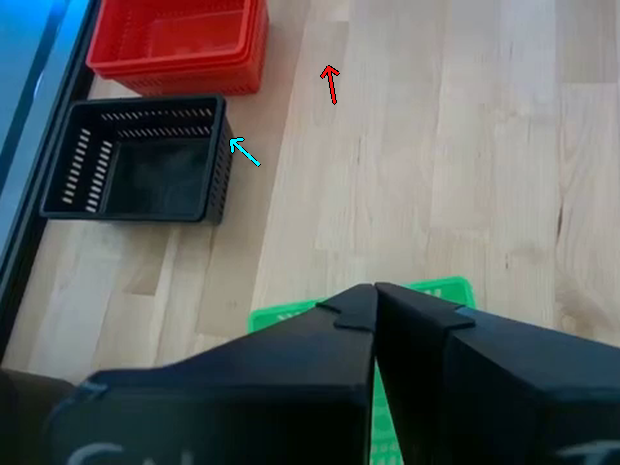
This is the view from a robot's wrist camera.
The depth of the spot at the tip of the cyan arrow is 37 cm.
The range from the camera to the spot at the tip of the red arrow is 37 cm.
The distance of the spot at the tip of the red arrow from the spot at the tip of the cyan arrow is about 11 cm.
